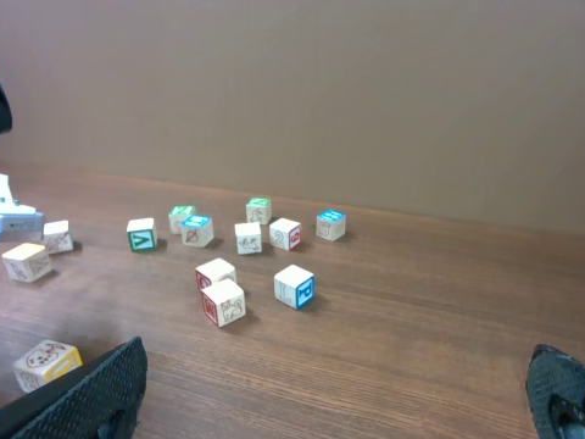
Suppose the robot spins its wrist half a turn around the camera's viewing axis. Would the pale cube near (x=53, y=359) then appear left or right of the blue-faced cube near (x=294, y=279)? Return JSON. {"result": "right"}
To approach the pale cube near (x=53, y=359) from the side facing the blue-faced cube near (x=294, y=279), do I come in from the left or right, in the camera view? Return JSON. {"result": "right"}
